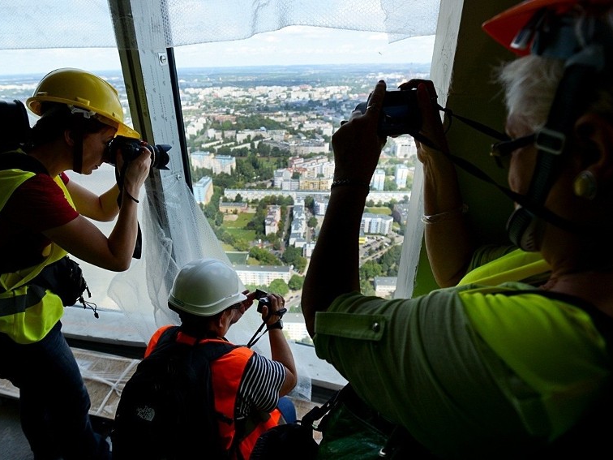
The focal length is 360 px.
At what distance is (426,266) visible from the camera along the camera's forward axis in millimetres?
1137

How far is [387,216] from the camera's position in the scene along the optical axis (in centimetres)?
142

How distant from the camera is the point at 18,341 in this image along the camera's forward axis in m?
1.16

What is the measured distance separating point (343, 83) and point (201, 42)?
19.3 inches

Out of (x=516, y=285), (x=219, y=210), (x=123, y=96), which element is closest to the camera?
(x=516, y=285)

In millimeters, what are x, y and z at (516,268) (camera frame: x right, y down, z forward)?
(365, 66, 636)

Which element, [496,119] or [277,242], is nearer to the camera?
[496,119]

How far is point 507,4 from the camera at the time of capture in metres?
0.82

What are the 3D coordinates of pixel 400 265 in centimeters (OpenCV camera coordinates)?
(33, 13, 128)

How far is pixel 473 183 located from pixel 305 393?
4.06 ft

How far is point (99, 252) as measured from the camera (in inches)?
39.8

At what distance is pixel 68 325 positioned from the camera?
2154 mm

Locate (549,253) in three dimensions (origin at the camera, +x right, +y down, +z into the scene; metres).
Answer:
(0.32, 0.03, 0.49)

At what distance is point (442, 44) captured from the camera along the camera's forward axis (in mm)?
922

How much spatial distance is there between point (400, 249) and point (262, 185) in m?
0.63

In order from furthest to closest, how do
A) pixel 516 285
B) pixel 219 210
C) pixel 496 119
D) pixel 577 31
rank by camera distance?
pixel 219 210 → pixel 496 119 → pixel 516 285 → pixel 577 31

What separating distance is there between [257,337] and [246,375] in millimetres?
545

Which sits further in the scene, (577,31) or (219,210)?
(219,210)

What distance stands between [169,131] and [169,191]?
25 centimetres

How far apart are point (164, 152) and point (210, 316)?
0.59 metres

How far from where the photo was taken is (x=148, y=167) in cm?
116

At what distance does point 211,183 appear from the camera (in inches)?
63.0

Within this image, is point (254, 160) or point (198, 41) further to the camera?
point (254, 160)
